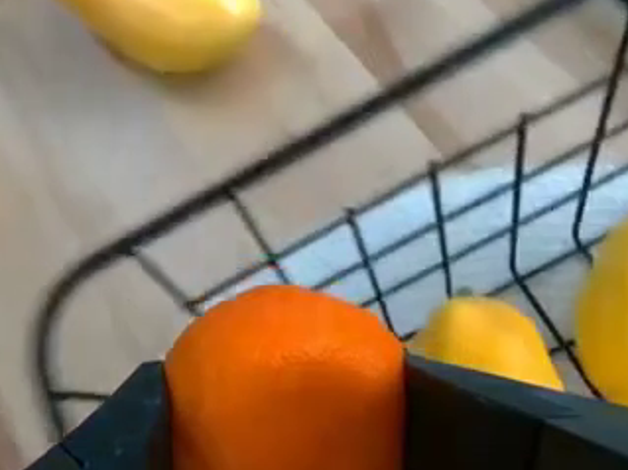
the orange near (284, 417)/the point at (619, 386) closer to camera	the orange near (284, 417)
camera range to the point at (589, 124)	0.275m
